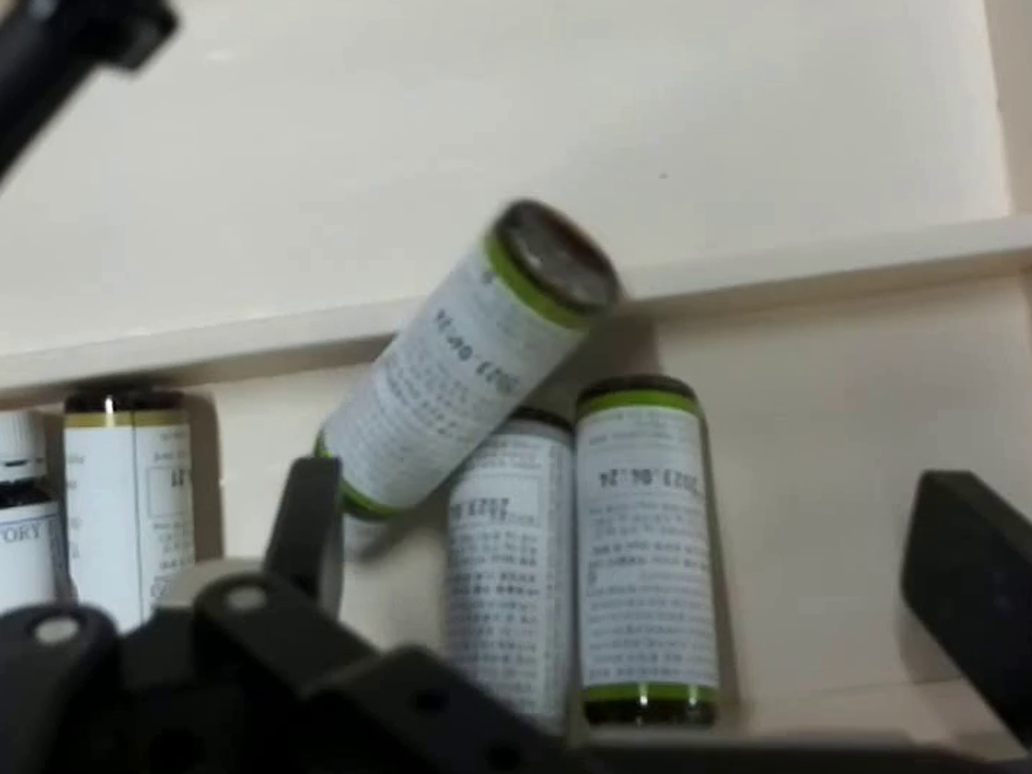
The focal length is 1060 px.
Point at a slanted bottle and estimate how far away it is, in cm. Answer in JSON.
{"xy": [469, 360], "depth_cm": 18.4}
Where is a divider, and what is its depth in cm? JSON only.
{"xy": [878, 265], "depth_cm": 20.0}
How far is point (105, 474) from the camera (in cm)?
20.2
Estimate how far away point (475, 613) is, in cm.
20.1
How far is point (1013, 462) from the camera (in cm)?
21.5
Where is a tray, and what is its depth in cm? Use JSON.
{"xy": [514, 100], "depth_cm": 22.2}
